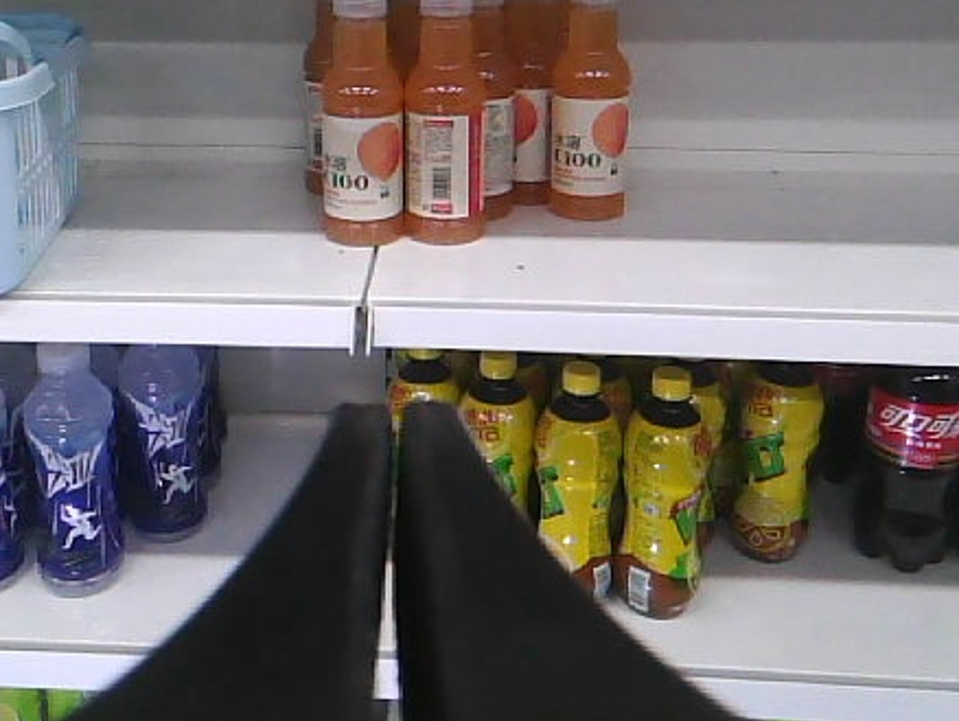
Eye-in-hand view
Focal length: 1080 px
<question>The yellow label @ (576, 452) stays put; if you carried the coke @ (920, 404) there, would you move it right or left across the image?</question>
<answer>Left.</answer>
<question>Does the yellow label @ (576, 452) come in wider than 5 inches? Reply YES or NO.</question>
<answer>NO.</answer>
